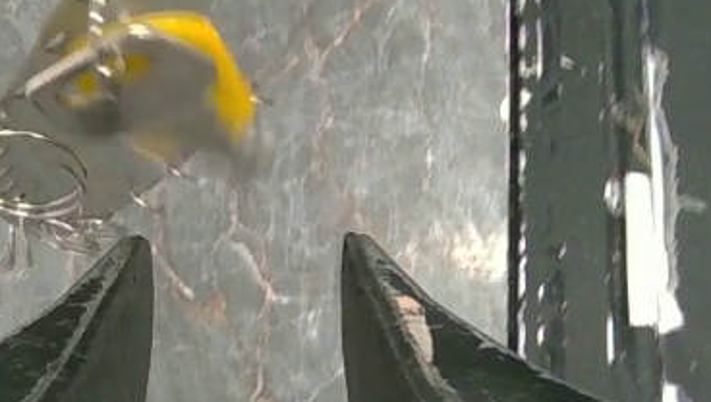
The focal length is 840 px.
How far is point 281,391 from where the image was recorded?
385 millimetres

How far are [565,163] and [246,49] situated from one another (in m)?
0.170

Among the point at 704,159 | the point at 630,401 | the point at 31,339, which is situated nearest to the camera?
the point at 31,339

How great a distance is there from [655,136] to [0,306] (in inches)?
12.89

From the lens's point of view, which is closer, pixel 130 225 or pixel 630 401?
pixel 630 401

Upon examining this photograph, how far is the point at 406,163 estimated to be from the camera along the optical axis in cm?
41.5

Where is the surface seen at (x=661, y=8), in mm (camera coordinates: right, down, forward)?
(151, -97, 432)

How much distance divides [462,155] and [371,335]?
0.313m

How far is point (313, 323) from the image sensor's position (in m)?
0.394

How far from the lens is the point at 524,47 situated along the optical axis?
0.430 m

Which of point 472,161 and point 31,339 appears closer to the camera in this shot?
point 31,339

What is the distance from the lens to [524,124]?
1.373 feet

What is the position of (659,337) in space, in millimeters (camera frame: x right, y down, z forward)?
(131, 59, 387)

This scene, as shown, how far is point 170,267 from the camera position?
40.3 centimetres

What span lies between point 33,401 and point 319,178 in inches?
13.30

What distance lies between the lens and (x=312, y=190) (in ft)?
1.354

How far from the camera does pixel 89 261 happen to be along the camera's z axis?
0.405 m

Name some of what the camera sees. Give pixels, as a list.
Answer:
- silver keyring (24, 169)
- yellow-headed key (182, 80)
